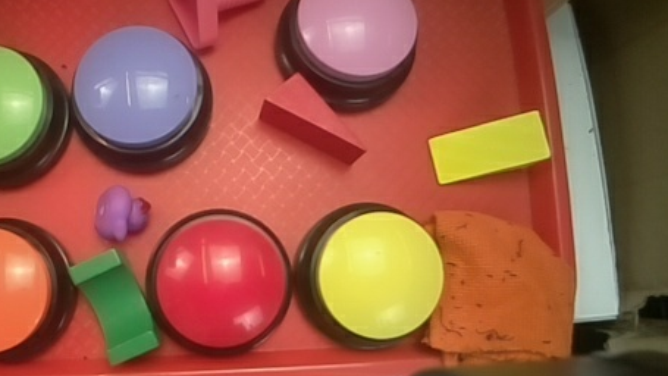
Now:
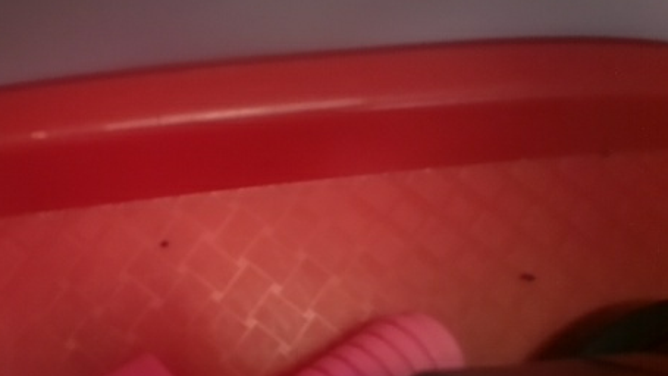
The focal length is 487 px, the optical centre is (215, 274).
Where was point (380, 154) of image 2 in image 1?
out of view
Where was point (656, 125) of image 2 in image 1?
out of view
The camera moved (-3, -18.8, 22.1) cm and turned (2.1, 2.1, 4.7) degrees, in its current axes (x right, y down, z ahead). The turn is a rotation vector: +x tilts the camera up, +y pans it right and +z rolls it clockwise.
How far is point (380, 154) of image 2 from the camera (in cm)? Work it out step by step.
In image 1: out of view, so can't triangulate
Estimated depth ~ 9.7 cm
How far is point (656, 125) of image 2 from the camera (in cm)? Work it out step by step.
In image 1: out of view, so can't triangulate
Estimated depth ~ 9.9 cm
